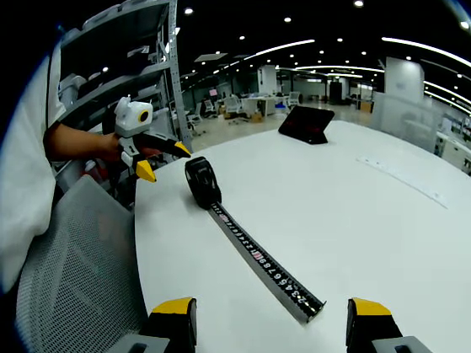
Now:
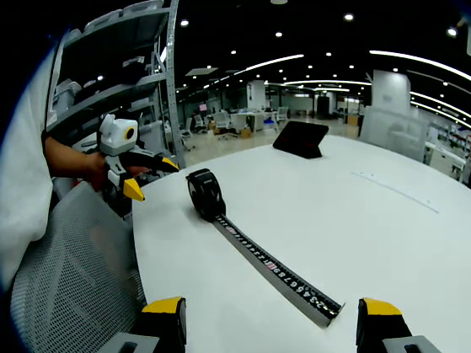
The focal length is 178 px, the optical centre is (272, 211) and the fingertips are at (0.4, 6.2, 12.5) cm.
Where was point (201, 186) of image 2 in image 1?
[196, 175]
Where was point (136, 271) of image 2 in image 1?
[135, 261]
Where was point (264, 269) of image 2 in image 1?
[251, 259]
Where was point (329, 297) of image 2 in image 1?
[311, 293]
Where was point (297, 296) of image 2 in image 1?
[278, 290]
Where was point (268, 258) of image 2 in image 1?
[256, 247]
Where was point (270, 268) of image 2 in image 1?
[256, 258]
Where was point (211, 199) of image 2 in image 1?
[205, 187]
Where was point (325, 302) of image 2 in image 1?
[307, 298]
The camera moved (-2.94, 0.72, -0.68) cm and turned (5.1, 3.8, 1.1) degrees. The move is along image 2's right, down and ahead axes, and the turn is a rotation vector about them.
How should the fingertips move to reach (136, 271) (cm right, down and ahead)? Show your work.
Match in image 1: (135, 261)
Lens distortion: too large to triangulate
Estimated depth: about 23.1 cm
Right of the camera: about -23.8 cm
Down from the camera: about 10.6 cm
Offset = (right, down, depth) - fingertips = (-23.8, 10.6, 23.1) - (0.4, 6.2, 12.5) = (-24.2, 4.4, 10.6) cm
Between the fingers? no
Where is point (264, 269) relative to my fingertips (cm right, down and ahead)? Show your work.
Match in image 1: (251, 259)
Lens distortion: small
Without the rotation = (251, 259) rotated by (-5.1, -3.8, -1.1) degrees = (239, 278)
Parallax in x = 239 - 264 = -25 px
Pixels from centre = 239 - 272 = -33 px
Depth = (focal length * move right - pixels from centre * move ahead) / parallax = (178 * (-2.94) - (-33) * (-0.68)) / (-25) = (-523.32 - 22.44) / (-25) = -545.76 / (-25) = 21.8 cm
Right of the camera: about -0.9 cm
Down from the camera: about 7.4 cm
Offset = (right, down, depth) - fingertips = (-0.9, 7.4, 21.8) - (0.4, 6.2, 12.5) = (-1.3, 1.2, 9.3) cm
Between the fingers? no
